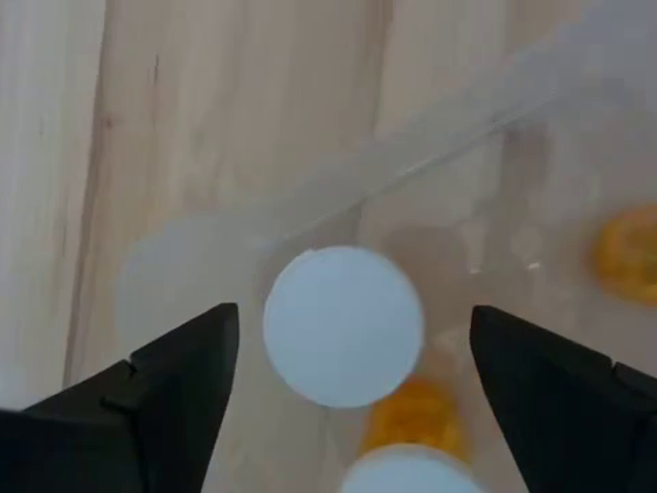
Work out which of the spot at pixel (x=607, y=129) and the cap at (x=407, y=470) is closer to the camera.
Answer: the cap at (x=407, y=470)
How far is it from the spot at pixel (x=78, y=348) over to the cap at (x=407, y=470)?
Answer: 0.180 metres
What's the range from the camera to the spot at pixel (x=60, y=74)?
Answer: 0.223 metres
Depth to the spot at pixel (x=552, y=54), please.
Answer: 0.186 metres
